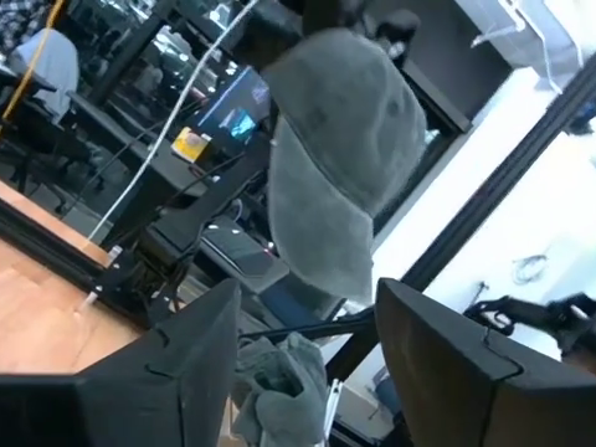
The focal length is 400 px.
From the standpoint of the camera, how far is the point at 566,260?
348.2 cm

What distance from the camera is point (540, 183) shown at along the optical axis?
353.6 cm

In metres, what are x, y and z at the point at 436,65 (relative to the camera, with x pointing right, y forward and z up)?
(1.219, 3.634, 1.401)

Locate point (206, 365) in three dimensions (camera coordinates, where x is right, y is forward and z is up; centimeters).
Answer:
(-1.7, 7.1, -2.6)

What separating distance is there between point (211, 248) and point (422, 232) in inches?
114.95

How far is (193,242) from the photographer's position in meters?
0.651

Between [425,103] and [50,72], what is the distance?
2974 millimetres

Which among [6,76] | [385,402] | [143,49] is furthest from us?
[385,402]

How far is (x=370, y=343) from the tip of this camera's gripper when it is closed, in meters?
0.670

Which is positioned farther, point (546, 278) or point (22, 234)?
point (546, 278)

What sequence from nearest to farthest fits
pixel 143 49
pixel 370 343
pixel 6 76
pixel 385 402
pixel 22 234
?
pixel 22 234 → pixel 370 343 → pixel 143 49 → pixel 6 76 → pixel 385 402

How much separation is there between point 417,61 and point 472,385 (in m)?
3.964

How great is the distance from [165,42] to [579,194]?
356.5 cm

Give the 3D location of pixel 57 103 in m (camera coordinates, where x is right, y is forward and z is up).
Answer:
(-1.527, 2.451, 0.762)

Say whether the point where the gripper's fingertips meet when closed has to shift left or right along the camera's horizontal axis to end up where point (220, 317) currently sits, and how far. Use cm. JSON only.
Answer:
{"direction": "left", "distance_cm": 1.9}

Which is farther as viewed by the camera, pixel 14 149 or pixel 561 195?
pixel 561 195

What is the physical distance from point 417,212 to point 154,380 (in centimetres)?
385.3

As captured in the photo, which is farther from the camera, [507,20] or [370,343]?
[507,20]

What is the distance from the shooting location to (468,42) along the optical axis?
3646 millimetres

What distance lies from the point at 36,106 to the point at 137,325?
2442 mm

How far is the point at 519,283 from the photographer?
11.520ft

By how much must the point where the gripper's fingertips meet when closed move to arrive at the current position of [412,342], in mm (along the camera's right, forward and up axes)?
(20, -26, -4)

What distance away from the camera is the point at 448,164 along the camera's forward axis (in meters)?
3.709

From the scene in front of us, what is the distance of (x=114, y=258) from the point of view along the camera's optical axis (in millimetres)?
784

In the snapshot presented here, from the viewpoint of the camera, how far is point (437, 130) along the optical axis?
3821 millimetres

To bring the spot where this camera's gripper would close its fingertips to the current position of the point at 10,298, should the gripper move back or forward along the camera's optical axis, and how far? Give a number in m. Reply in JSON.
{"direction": "forward", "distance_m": 0.380}

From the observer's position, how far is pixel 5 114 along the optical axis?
1952 mm
